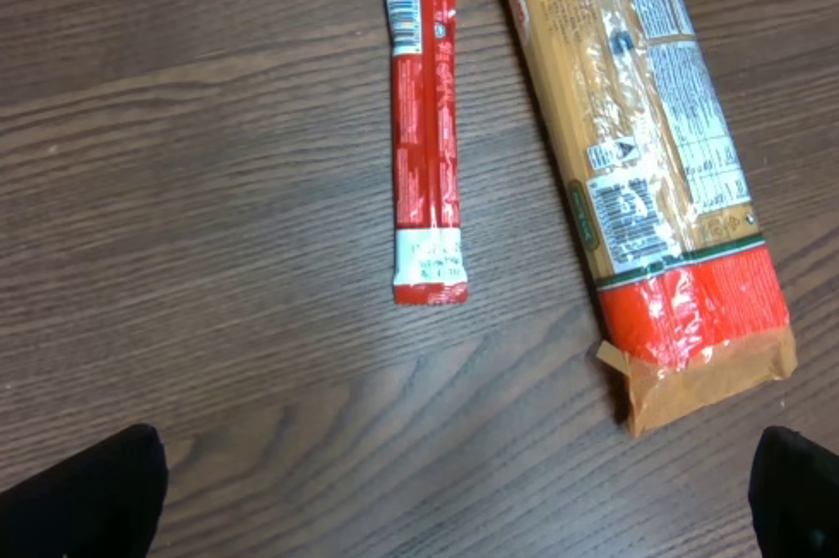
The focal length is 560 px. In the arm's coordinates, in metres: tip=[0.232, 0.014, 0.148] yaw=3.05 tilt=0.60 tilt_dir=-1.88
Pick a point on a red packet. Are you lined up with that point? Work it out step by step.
Red packet: pixel (432, 278)
Going straight down, the gripper lands at: (396, 378)
Offset right in the picture ≈ 0.015 m
Offset up in the picture ≈ 0.045 m
Picture right, in the arm's axes = (cos(yaw), sin(yaw)) = (cos(3.05), sin(3.05)) = (-0.996, 0.091)
Picture up, in the arm's axes = (-sin(yaw), cos(yaw)) = (-0.091, -0.996)
Move = offset right × picture right + offset up × picture up = 0.015 × (-0.996, 0.091) + 0.045 × (-0.091, -0.996) = (-0.019, -0.043) m
Target = tip + move = (0.232, 0.014) + (-0.019, -0.043) = (0.213, -0.029) m
Length of the move = √((-0.019)² + (-0.043)²) = 0.047 m
Lined up (within 0.02 m)? 0.047 ≥ 0.02, so no
